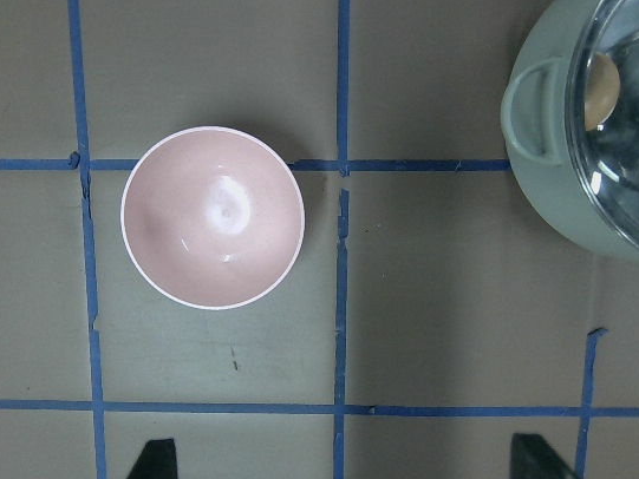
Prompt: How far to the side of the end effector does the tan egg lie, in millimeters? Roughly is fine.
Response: Right 215 millimeters.

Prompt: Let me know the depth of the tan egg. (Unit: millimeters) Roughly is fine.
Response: 411 millimeters.

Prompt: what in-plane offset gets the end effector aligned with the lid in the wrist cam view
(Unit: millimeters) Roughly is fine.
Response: Right 245 millimeters, up 143 millimeters.

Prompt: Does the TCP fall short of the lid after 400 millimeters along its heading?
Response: Nope.

